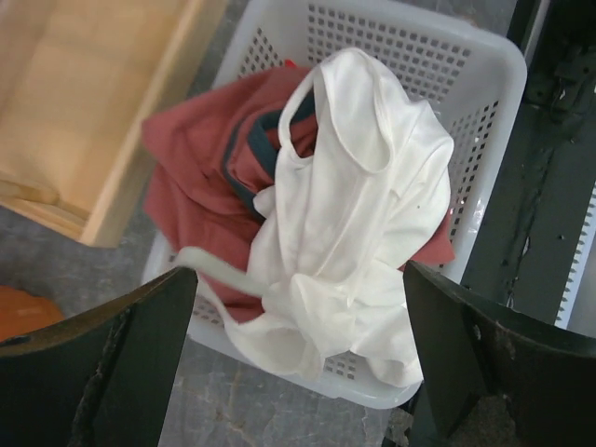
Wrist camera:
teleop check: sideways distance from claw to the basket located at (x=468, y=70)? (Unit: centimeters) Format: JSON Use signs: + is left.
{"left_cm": -16.3}
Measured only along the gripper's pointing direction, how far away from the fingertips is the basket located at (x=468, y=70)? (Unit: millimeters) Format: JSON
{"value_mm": 259}
